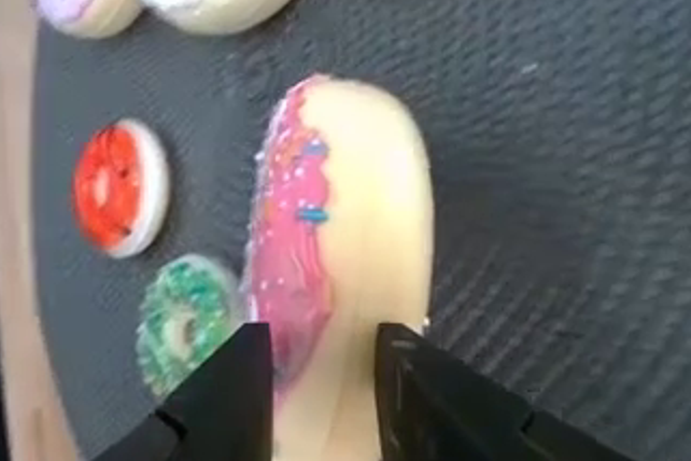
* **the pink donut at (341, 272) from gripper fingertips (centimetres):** 1.5
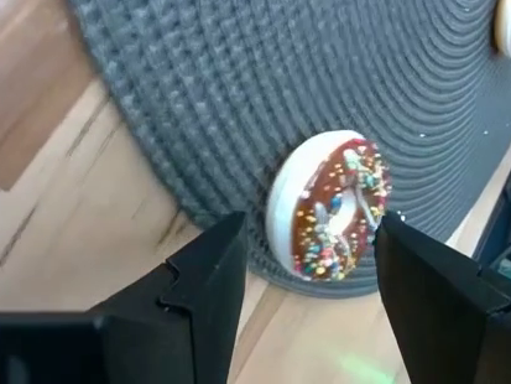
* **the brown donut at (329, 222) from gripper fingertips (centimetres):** 0.9
